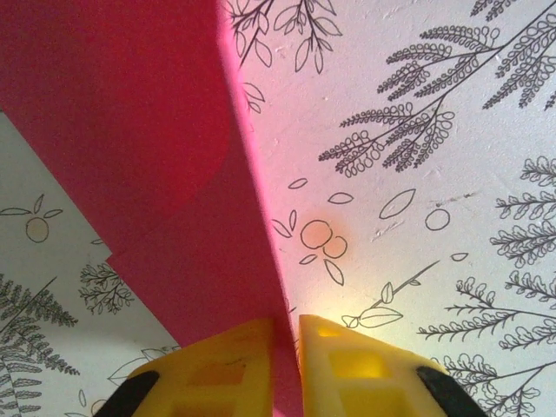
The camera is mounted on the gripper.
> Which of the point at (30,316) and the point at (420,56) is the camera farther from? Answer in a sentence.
The farther one is the point at (30,316).
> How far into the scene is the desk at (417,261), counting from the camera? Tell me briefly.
Looks like 9.2 centimetres.
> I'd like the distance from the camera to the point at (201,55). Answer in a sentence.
I'd say 8.8 centimetres.
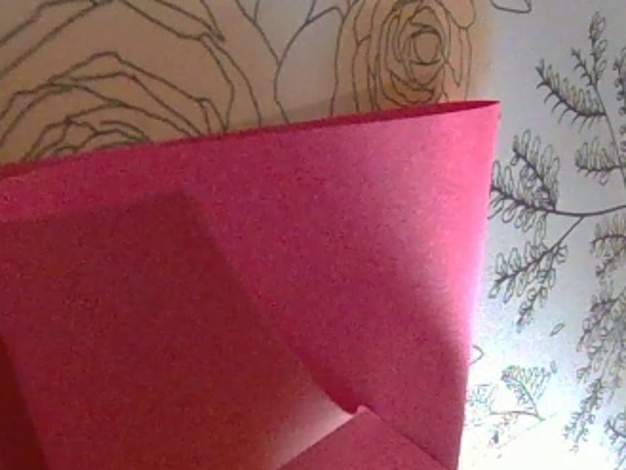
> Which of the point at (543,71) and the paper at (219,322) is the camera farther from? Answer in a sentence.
The farther one is the point at (543,71).
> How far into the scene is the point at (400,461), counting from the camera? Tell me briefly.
Looks like 10.1 centimetres.
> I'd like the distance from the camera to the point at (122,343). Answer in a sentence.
I'd say 6.4 centimetres.
